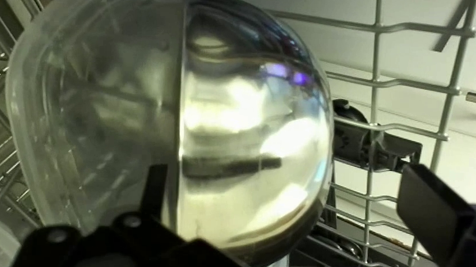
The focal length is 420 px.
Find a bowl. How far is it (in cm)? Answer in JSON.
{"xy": [255, 124], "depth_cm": 18.4}
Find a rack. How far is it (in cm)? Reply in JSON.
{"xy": [377, 28], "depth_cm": 24.4}
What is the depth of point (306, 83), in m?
0.205
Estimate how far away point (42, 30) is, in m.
0.174
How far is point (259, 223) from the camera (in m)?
0.201
